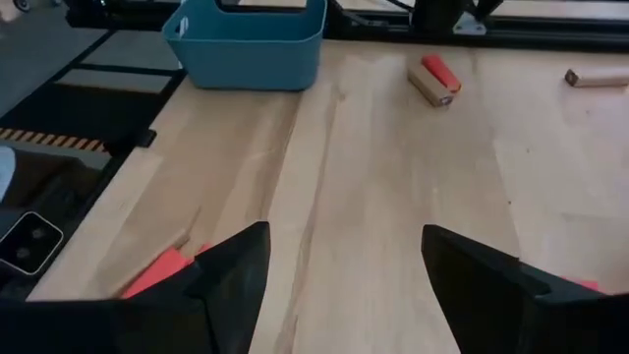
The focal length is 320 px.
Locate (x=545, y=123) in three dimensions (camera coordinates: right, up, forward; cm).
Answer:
(28.2, 6.8, 38.7)

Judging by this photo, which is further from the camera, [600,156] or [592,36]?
[592,36]

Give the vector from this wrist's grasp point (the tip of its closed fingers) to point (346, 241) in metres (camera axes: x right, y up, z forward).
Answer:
(0.017, -0.038, 0.184)

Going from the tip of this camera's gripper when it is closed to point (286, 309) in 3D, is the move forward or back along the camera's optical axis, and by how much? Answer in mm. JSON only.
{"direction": "forward", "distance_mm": 147}

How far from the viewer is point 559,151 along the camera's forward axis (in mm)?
357

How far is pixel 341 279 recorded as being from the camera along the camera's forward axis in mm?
270

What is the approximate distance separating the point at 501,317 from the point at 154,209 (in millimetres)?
324

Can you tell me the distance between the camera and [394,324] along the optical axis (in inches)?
9.70

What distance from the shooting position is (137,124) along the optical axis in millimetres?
406

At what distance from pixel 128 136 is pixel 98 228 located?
0.130m

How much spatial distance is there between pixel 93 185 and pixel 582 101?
23.64 inches

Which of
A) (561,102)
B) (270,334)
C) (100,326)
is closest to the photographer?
(100,326)

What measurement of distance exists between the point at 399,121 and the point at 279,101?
159 millimetres

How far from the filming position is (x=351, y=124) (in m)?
0.395

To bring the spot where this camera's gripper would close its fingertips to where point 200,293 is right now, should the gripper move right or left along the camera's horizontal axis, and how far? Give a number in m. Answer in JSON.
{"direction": "left", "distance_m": 0.032}

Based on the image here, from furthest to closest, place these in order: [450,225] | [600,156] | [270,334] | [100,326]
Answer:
[600,156], [450,225], [270,334], [100,326]

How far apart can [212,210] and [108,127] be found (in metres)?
0.215

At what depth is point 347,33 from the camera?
52.3 centimetres

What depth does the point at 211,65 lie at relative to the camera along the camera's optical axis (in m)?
0.408

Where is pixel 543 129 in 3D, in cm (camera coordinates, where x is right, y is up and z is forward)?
(27.5, 6.0, 38.1)

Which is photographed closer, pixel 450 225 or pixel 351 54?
pixel 450 225

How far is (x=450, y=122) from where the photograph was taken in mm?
393

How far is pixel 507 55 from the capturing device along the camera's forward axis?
1.594 feet

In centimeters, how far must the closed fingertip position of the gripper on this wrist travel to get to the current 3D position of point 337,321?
16.8

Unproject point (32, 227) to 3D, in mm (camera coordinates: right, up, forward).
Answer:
(-240, -41, 268)

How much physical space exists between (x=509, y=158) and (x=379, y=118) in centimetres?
15.3

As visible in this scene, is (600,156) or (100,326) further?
(600,156)
